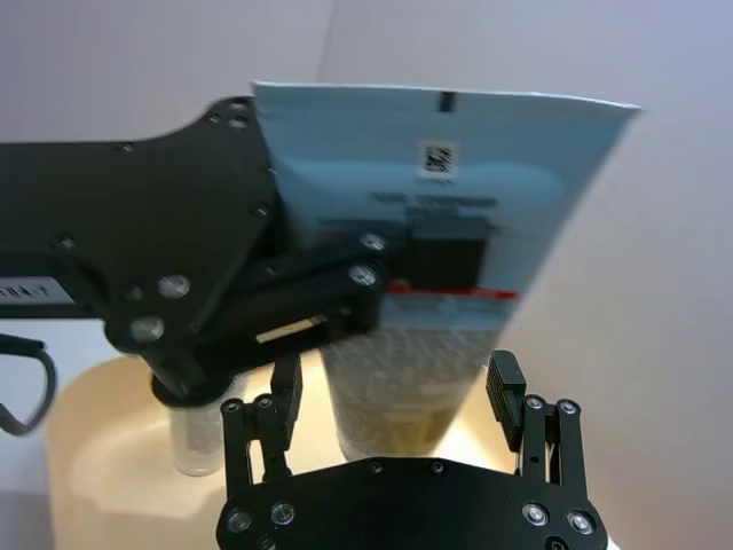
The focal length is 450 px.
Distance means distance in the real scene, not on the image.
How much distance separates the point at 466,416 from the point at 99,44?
1.919ft

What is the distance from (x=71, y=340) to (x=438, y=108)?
1.517 ft

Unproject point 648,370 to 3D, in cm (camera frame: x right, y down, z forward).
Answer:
(21.0, 7.2, 33.4)

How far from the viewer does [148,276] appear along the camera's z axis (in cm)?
8.9

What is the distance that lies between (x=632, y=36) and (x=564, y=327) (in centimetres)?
22.6

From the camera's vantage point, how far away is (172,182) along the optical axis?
0.349 ft

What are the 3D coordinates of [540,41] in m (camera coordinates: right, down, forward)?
(0.142, -0.194, 0.370)

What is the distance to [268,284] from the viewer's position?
0.309 ft

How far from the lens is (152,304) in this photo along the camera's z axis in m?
0.085

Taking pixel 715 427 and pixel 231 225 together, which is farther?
pixel 715 427

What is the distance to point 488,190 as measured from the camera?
97 mm

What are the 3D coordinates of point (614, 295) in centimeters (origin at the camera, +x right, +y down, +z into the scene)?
(19.1, 1.5, 34.8)

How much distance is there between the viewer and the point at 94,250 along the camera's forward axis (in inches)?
3.68

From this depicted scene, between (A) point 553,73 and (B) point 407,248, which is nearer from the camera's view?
(B) point 407,248

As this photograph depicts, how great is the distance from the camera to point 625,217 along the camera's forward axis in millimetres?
332

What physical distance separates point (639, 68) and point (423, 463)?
32.4 centimetres

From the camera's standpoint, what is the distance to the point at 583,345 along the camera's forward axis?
0.375 m

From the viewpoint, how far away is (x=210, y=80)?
61.0cm

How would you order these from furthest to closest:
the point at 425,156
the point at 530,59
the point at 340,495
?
the point at 530,59 → the point at 340,495 → the point at 425,156

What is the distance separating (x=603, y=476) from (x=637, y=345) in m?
0.122

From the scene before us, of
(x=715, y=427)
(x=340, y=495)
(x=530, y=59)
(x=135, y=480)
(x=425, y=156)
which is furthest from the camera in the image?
(x=530, y=59)

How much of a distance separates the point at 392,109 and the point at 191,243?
51 millimetres

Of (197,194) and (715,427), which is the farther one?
(715,427)
